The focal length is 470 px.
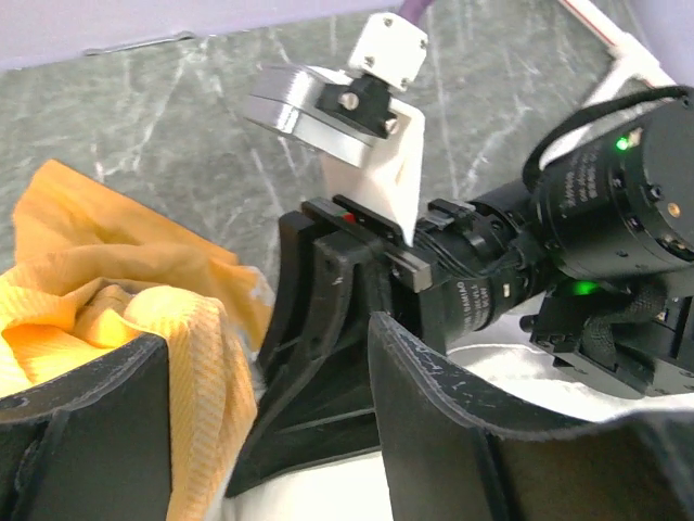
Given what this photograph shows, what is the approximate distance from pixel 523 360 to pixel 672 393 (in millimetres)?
68

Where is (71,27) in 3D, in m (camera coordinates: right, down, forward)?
(-0.321, -0.271, 0.514)

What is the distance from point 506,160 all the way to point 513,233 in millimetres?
482

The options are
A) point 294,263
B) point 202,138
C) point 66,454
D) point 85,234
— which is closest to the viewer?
point 66,454

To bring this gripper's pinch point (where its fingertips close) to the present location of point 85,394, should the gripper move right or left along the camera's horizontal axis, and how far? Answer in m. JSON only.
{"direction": "left", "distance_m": 0.025}

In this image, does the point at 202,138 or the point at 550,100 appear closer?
the point at 202,138

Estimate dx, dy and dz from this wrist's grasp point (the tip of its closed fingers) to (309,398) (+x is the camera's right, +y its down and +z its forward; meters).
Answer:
(0.005, 0.039, 0.046)

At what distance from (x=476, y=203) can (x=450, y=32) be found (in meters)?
0.56

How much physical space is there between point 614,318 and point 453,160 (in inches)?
17.76

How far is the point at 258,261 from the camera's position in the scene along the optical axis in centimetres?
54.3

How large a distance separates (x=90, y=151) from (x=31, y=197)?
84mm

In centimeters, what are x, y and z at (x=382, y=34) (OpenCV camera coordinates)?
(1.1, -7.0, 14.6)

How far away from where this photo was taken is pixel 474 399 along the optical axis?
81 millimetres

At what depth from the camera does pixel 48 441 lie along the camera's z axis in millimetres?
58

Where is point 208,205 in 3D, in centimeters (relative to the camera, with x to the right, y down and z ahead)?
(-16.4, -6.5, 54.3)

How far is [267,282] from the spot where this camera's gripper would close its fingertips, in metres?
0.39

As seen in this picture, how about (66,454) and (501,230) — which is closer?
(66,454)

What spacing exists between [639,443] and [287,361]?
0.17m

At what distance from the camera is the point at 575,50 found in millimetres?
739

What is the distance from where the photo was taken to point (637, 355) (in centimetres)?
22.9

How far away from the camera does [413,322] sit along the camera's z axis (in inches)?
7.16

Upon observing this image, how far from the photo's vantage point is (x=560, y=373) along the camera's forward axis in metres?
0.27

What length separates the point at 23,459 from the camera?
52 millimetres

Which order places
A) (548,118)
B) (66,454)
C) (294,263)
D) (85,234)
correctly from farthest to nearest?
(548,118), (85,234), (294,263), (66,454)

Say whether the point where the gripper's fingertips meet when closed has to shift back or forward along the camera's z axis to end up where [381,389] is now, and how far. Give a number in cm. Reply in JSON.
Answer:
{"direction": "back", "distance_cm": 2.4}

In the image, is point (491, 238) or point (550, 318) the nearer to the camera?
point (491, 238)

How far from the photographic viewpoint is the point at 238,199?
554 millimetres
